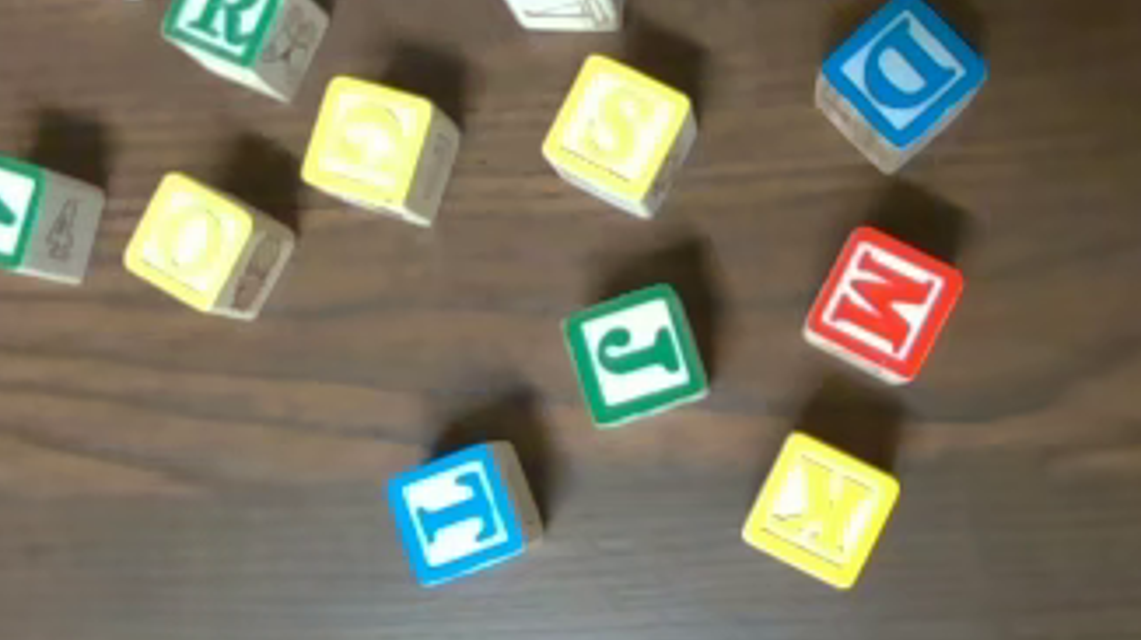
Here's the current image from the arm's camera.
Input: Image-space vertical direction needed to move the yellow block located at column 827, row 494 onto the blue-lettered cube located at column 904, row 71: up or down?
Output: up
Input: Does the yellow block located at column 827, row 494 exceed the width that fits between gripper fingers opened to 2cm? (yes/no)
Output: Yes
